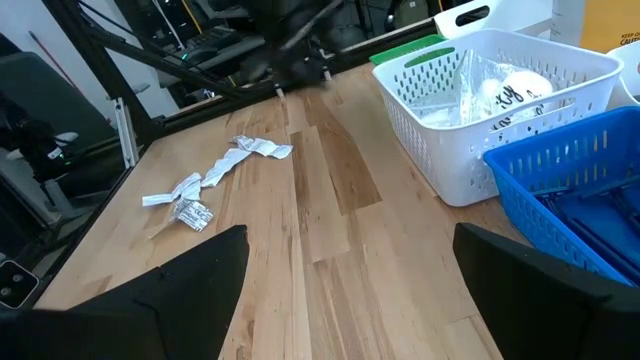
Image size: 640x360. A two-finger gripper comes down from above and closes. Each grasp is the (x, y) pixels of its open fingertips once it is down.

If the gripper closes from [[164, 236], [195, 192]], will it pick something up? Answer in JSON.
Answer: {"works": true}

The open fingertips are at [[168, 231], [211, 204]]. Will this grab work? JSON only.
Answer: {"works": true}

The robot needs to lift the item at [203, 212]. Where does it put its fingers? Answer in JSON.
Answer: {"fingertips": [[169, 231], [205, 202]]}

